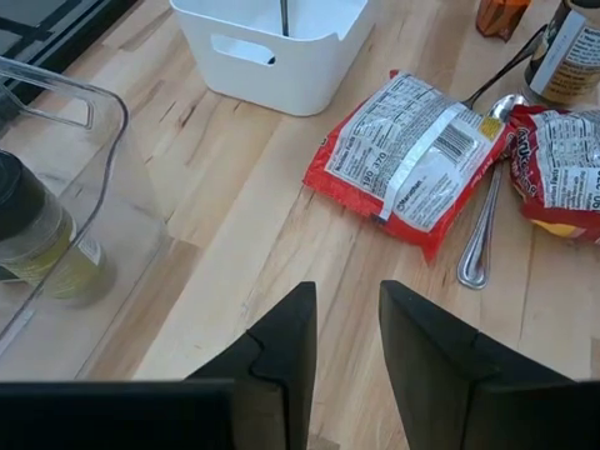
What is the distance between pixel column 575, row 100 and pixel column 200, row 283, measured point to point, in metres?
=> 0.342 metres
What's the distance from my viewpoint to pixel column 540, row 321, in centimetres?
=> 25.7 centimetres.
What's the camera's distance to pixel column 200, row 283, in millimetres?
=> Looks like 282 millimetres.
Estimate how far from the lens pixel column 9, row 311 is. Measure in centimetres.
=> 27.7 centimetres.
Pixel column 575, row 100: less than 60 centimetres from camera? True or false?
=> true
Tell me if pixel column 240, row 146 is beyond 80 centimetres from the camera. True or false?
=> false
